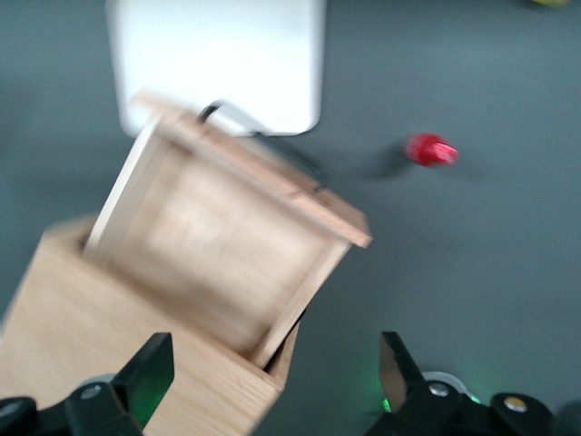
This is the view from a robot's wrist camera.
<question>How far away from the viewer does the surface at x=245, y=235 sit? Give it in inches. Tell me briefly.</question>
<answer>The camera is separated from the surface at x=245, y=235 by 17.8 in.</answer>
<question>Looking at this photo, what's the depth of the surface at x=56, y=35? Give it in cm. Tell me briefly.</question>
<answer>Looking through the camera, the surface at x=56, y=35 is about 67.4 cm away.</answer>
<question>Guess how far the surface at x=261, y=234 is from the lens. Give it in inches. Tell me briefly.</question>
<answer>From the lens, the surface at x=261, y=234 is about 17.8 in away.</answer>
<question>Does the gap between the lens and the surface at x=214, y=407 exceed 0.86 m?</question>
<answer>no</answer>
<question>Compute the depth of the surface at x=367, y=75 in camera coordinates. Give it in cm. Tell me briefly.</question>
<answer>Looking through the camera, the surface at x=367, y=75 is about 63.3 cm away.</answer>
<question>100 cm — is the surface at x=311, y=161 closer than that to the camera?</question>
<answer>yes</answer>
